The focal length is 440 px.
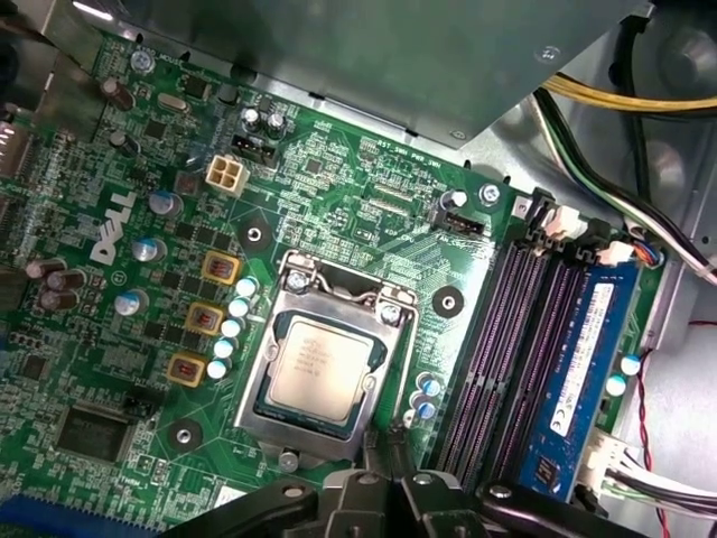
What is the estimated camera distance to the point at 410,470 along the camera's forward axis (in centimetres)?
11.6

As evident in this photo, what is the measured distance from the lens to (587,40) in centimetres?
9.2

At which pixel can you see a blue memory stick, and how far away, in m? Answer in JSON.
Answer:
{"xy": [583, 370], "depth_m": 0.148}

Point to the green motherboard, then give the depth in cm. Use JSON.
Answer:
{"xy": [336, 178], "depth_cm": 16.2}

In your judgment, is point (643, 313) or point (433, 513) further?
point (643, 313)

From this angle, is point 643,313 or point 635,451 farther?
point 643,313

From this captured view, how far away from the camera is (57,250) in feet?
0.495

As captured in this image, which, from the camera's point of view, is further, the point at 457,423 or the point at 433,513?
the point at 457,423

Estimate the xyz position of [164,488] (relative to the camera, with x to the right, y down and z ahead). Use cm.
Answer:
(-6.9, 7.5, 15.5)

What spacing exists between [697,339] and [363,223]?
0.157 metres

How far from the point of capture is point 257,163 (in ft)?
0.516

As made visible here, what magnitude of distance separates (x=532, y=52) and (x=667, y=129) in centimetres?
12.7

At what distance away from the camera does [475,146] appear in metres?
0.177

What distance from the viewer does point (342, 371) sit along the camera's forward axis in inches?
6.14

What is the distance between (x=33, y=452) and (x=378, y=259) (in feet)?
0.447

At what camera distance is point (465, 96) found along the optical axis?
13.3 centimetres

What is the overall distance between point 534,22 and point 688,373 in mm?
177

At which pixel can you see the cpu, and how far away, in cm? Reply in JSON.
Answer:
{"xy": [320, 363], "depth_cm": 15.5}

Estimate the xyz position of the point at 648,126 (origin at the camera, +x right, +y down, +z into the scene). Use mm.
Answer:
(124, -64, 188)

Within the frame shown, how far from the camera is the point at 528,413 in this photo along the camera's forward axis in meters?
0.163
